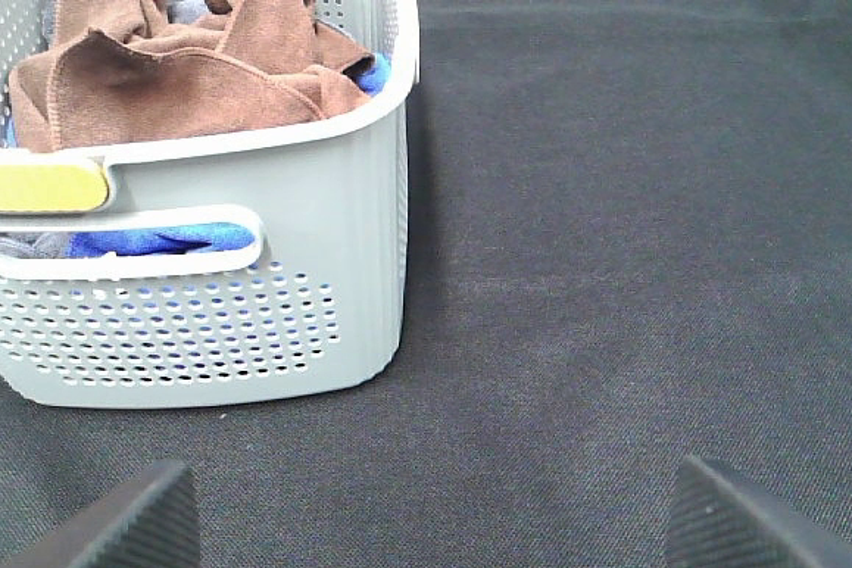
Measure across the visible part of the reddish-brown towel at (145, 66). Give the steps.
True size ≈ 23.8 cm
Edge pixels: (8, 81), (358, 44)
Size in the image = √((358 − 8)² + (81 − 44)²) = 352 px
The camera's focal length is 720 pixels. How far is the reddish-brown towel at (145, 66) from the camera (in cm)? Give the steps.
Distance = focal length × true size / size in the image = 720 × 23.8 / 352 = 48.7 cm
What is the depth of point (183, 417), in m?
0.42
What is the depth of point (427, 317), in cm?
47.2
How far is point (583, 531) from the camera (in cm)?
37.6
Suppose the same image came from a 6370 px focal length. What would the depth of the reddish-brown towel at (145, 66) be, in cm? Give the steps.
Distance = focal length × true size / size in the image = 6370 × 23.8 / 352 = 430.7 cm
